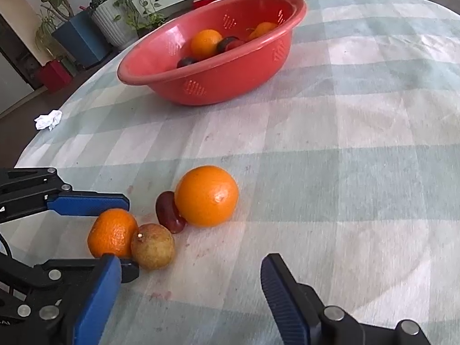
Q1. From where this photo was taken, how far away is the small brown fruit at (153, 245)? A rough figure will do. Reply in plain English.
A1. About 6 inches from the camera.

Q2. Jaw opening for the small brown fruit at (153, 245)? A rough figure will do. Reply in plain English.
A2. Somewhere near 1 inch.

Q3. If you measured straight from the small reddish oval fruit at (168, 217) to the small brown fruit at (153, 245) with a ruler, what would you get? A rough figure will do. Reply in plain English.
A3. Approximately 1 inch.

